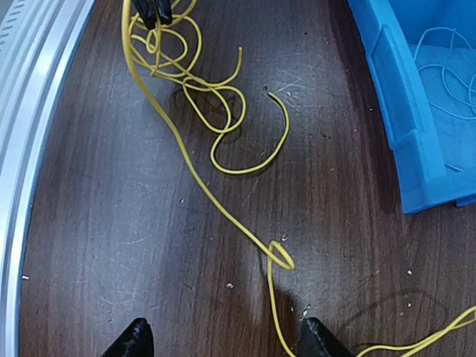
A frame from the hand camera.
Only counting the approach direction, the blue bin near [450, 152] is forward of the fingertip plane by 115 mm.
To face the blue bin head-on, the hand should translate 169 mm to the right and 25 mm up.
